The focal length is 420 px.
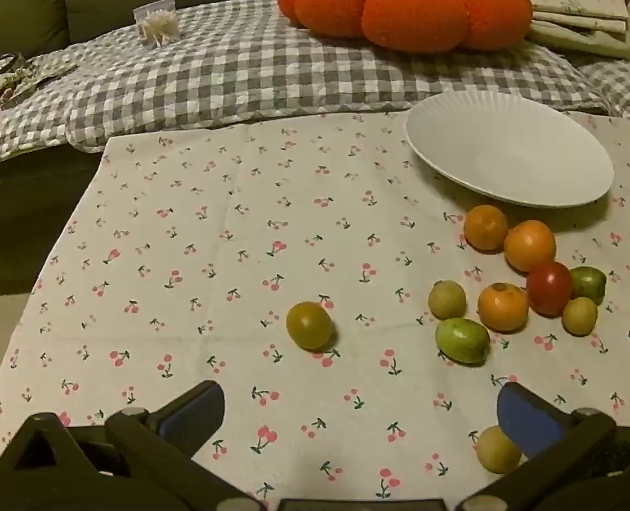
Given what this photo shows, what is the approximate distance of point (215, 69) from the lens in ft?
1.588

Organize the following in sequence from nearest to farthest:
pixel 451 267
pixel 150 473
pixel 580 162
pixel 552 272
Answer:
pixel 150 473, pixel 552 272, pixel 451 267, pixel 580 162

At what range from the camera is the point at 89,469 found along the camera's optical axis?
63 millimetres

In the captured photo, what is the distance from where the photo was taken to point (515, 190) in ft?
1.172

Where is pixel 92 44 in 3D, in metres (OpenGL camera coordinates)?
(-0.511, 0.480, -0.764)

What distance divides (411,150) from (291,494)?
34.6cm

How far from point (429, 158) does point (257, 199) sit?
0.531ft

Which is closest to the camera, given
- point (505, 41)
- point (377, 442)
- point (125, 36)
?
point (377, 442)

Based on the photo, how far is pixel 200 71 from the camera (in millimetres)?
484

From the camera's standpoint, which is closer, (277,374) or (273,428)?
(273,428)

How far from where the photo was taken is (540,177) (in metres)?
0.375

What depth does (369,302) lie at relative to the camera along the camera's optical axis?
295 mm

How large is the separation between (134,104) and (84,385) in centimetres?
36.5

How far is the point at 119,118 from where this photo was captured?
1.583 feet

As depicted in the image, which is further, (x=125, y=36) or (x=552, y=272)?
(x=125, y=36)

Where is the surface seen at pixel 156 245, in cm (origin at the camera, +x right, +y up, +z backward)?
(-14.1, 1.1, -35.5)

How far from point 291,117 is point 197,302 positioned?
10.61 inches

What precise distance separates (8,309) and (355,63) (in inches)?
33.48

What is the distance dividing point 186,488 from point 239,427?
0.611ft

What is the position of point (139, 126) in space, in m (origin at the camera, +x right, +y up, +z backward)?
(-0.225, 0.165, -0.485)

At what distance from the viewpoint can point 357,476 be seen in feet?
0.688

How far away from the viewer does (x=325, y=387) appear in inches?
9.95

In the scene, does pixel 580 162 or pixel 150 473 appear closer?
pixel 150 473
